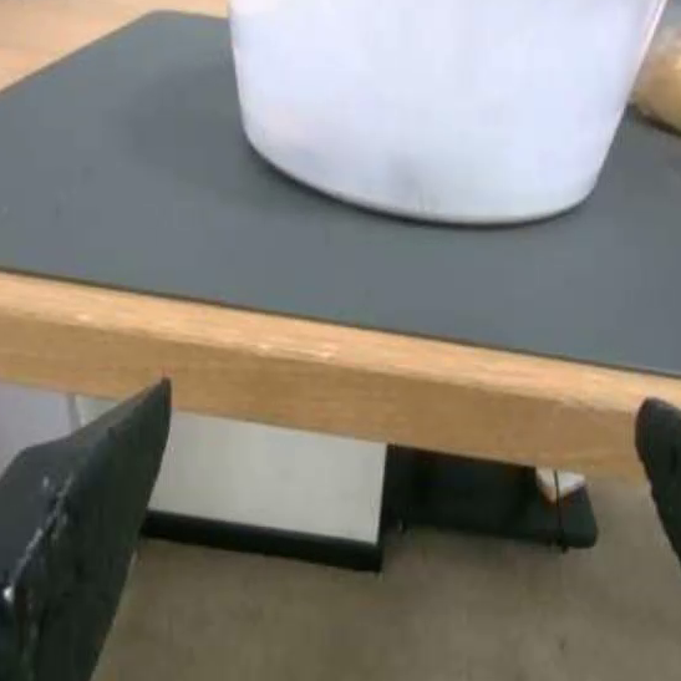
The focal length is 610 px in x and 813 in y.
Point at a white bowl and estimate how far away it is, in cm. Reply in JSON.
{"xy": [436, 95], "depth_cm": 23.4}
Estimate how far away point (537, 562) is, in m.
1.195
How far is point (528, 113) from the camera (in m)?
0.245
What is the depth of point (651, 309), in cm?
23.8
